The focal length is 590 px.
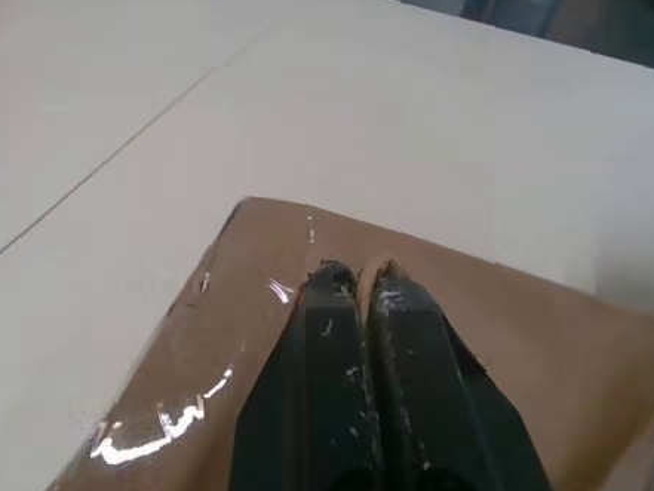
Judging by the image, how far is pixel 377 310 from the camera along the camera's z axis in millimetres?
78

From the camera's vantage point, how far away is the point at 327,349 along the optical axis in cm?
7.1

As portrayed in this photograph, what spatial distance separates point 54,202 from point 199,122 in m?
0.121

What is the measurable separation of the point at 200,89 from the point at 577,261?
0.289m

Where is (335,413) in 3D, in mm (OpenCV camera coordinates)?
(1, 18, 62)

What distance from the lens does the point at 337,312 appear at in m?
0.079

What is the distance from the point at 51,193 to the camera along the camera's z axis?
13.02 inches

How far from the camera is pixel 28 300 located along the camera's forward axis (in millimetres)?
277

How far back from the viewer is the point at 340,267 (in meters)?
0.093

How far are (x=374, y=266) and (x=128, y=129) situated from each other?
0.321 metres

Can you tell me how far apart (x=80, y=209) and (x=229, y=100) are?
154 mm

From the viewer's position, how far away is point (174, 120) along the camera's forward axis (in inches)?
15.86

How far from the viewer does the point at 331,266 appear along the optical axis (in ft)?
0.311

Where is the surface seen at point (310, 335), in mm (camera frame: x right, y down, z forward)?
(-2, 11, 74)

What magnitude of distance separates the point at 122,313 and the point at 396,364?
23.9cm

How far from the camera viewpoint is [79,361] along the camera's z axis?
0.846 ft

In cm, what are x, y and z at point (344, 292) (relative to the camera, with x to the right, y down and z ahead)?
(0.3, 0.7, 8.5)
